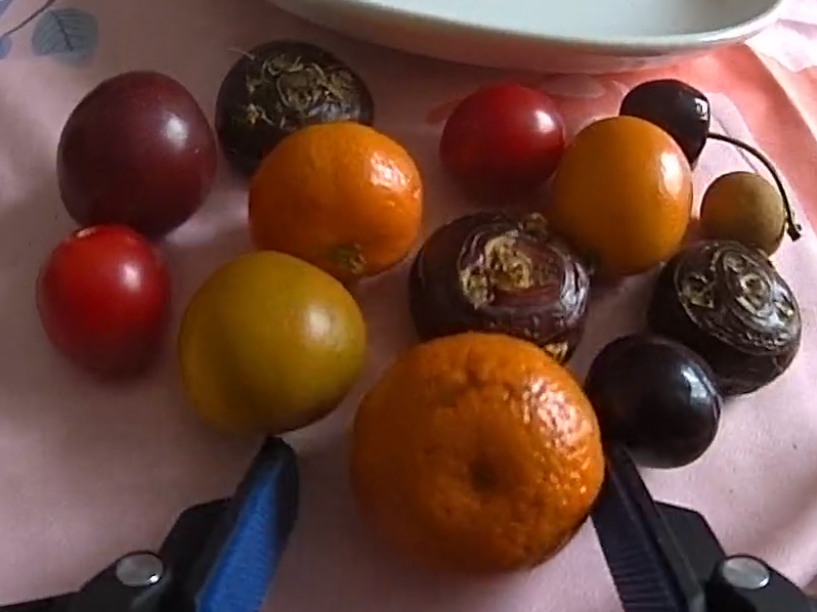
far object the large orange at column 625, row 190 vs the small orange at column 477, row 463 ... large orange
the small orange at column 477, row 463 - width (mm) ... 43
dist the small orange at column 477, row 463 to the large orange at column 625, row 190 (mm) ... 76
object width the large orange at column 625, row 190 (mm) ... 36
